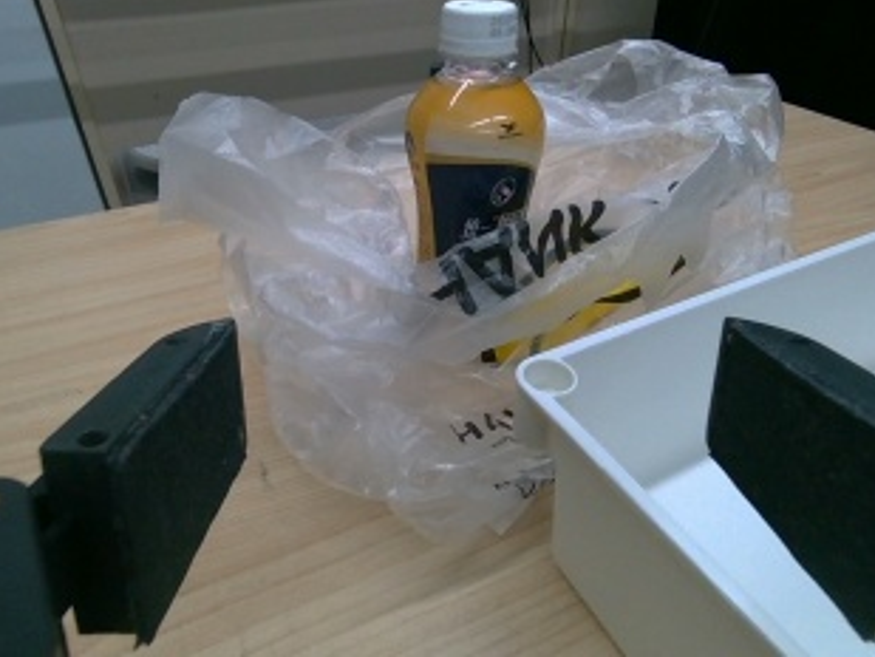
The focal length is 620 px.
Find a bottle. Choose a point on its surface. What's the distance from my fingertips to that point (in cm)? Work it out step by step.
Where the fingertips would meet: at (466, 358), depth ~ 11.4 cm
Bottle: at (474, 120), depth ~ 24.0 cm
Ahead = object depth - fingertip depth = 24.0 - 11.4 = 12.6 cm
Right of the fingertips ~ 1.4 cm
Down from the fingertips ~ -8.4 cm
Distance = sqrt(ahead**2 + right**2 + down**2) = sqrt(12.6**2 + 1.4**2 + (-8.4)**2) = 15.2 cm
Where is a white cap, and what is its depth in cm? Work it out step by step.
Pixel: (477, 26)
Edges: (440, 26), (516, 26)
Size in pixels = 516 - 440 = 76 px
Physical size ~ 2.9 cm
Distance = focal length * physical size / size in pixels = 620 * 2.9 / 76 = 23.7 cm
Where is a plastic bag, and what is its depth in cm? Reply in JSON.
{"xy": [658, 219], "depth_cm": 22.2}
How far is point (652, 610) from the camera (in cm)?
16.8
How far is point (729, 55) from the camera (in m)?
1.413
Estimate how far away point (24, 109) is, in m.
1.190
